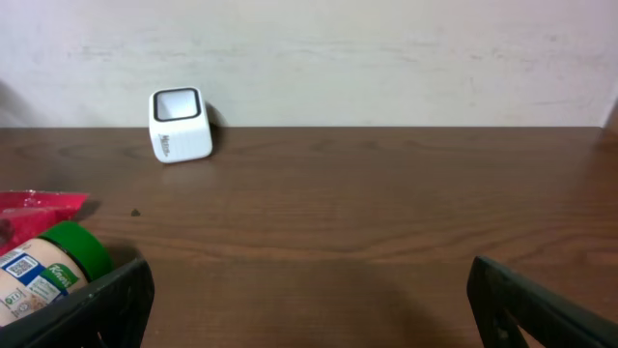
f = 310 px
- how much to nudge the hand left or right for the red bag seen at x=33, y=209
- 11.8 inches left
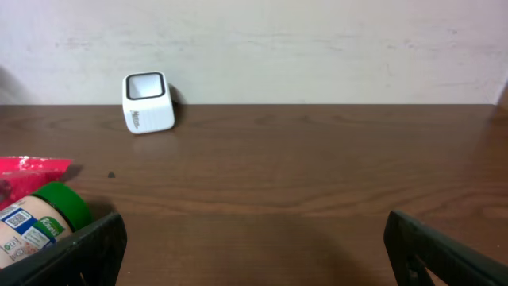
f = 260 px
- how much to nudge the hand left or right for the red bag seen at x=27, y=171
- 11.8 inches left
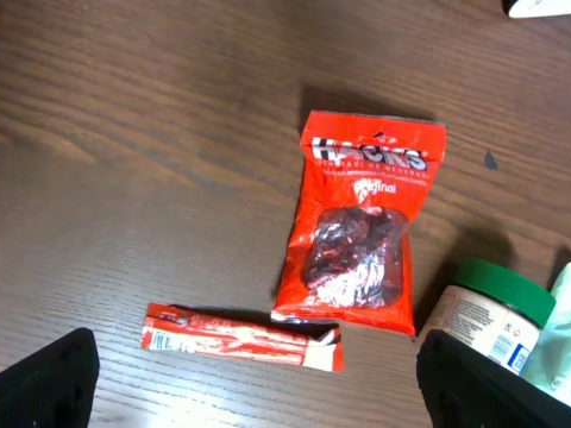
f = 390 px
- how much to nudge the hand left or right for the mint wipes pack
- 9.6 inches right
